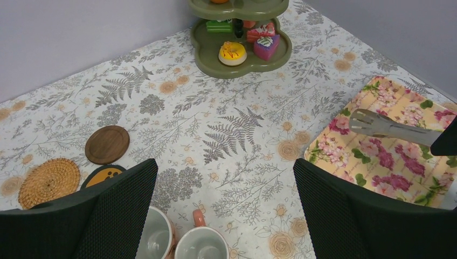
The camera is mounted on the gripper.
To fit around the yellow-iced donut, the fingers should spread 67 millimeters.
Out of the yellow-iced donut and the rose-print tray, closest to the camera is the rose-print tray.
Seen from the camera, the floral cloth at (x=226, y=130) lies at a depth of 482 millimeters.
